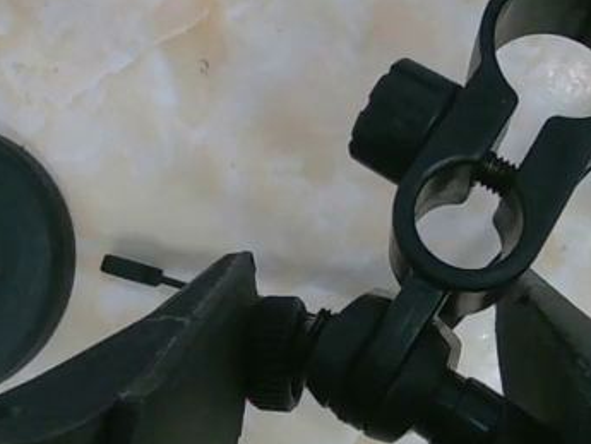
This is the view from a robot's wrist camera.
Comparing the surface at x=185, y=117 and the surface at x=430, y=127, the more distant object is the surface at x=185, y=117.
From where the picture was taken, the surface at x=388, y=348 is about 11.1 centimetres away.
The z-distance from the camera to the surface at x=526, y=131 is 28.5 centimetres.
The camera sees the surface at x=60, y=249 at a depth of 30.1 centimetres.
The distance of the surface at x=430, y=127 from the surface at x=172, y=201 is about 20.3 centimetres.
From the viewpoint of this photo, the surface at x=95, y=66 is 31.2 centimetres away.
The surface at x=172, y=201 sits 30.5 centimetres from the camera.
Measured point to point, the surface at x=185, y=117 and the surface at x=60, y=249 are 7.1 centimetres apart.
